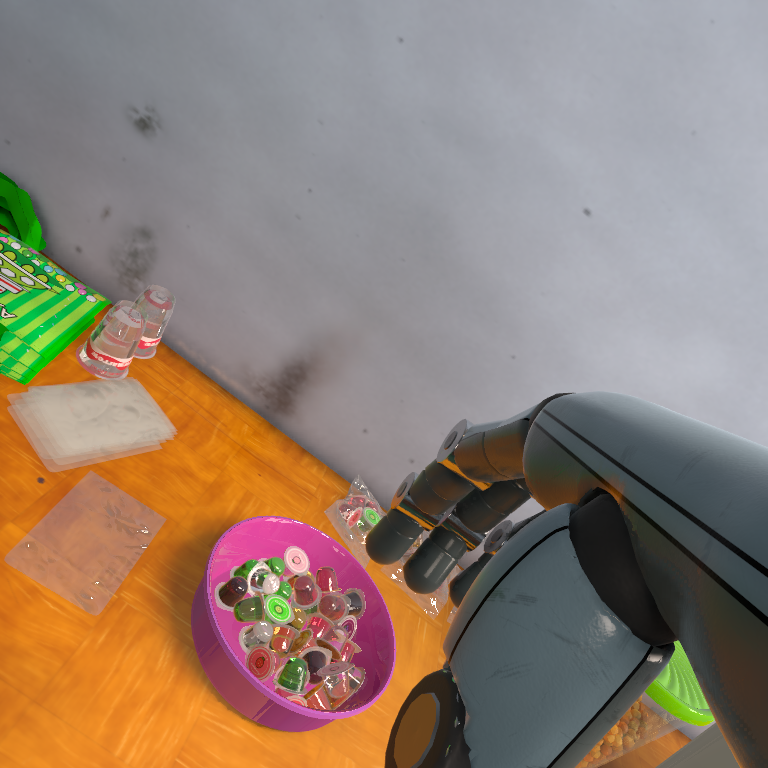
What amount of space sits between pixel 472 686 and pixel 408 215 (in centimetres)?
75.3

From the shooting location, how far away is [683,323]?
801mm

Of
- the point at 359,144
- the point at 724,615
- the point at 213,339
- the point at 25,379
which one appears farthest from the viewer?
the point at 213,339

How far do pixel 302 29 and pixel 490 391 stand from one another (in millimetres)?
502

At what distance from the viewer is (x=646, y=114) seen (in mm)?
724

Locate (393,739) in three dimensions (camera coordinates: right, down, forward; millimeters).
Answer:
(2, 66, 119)

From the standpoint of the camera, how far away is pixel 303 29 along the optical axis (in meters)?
0.753

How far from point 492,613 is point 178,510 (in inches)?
26.31

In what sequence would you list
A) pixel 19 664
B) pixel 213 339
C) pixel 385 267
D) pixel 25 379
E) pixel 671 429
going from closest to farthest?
pixel 671 429
pixel 19 664
pixel 25 379
pixel 385 267
pixel 213 339

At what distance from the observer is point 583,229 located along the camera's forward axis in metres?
0.781

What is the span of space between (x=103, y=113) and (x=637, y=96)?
2.141 feet

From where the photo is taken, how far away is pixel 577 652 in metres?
0.097

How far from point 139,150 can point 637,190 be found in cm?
62.4

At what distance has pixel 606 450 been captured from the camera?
112mm

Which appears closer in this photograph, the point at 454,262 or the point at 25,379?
the point at 25,379

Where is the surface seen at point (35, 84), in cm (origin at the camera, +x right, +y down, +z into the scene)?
(-44.8, -38.5, 83.1)

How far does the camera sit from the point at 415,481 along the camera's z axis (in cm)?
22.6

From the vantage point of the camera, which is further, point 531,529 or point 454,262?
point 454,262

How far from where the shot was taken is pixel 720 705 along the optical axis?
6.9 centimetres

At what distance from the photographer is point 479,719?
10.3cm

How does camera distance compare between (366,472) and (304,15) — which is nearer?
(304,15)

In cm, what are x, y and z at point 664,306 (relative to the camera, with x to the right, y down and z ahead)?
(34.6, -9.6, 79.7)
